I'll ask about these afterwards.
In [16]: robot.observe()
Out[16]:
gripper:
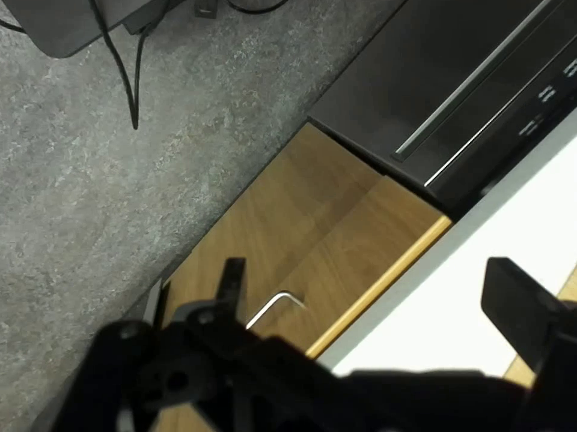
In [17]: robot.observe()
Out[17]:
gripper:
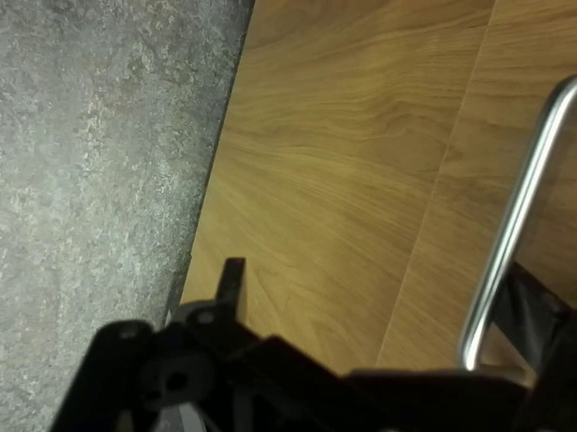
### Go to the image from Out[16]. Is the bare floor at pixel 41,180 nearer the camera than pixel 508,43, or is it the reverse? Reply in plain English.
Pixel 508,43 is closer to the camera.

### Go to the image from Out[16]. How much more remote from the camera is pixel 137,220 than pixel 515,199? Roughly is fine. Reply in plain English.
That's about 821 millimeters.

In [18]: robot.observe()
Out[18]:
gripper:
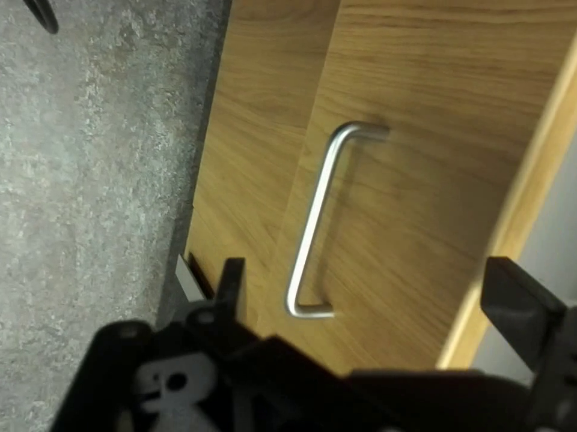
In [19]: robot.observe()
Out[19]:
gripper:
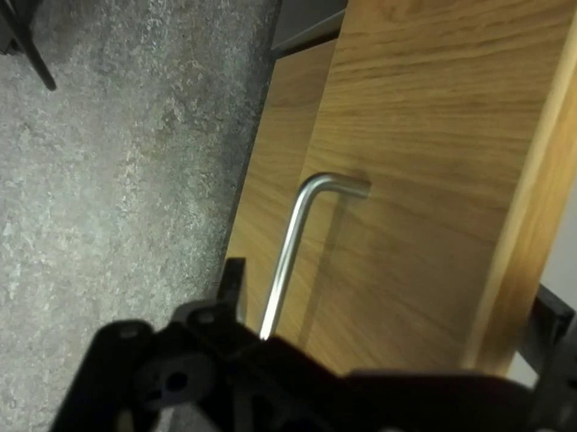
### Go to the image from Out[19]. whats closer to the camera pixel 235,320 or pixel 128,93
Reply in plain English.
Pixel 235,320.

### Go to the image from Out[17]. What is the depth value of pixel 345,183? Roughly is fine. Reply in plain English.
It's 362 millimeters away.

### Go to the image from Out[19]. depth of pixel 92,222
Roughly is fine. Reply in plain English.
Approximately 840 millimeters.

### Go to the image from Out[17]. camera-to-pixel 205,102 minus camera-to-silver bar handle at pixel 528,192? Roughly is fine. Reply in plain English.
668 millimeters behind.

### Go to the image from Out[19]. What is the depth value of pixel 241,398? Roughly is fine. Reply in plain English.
The camera is 95 millimeters from pixel 241,398.

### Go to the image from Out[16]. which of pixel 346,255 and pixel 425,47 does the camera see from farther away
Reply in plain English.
I'd go with pixel 425,47.

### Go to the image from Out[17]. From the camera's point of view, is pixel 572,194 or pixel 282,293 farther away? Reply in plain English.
Pixel 282,293 sits farther back.

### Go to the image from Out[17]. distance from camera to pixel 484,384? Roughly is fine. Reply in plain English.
The camera is 94 millimeters from pixel 484,384.

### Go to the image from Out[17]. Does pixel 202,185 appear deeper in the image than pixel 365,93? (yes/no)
yes

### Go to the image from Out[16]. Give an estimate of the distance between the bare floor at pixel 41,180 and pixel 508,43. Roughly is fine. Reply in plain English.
About 1069 millimeters.

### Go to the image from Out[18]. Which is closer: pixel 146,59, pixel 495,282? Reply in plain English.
Pixel 495,282 is closer.

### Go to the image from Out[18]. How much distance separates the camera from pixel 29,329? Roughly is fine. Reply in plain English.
Approximately 922 millimeters.

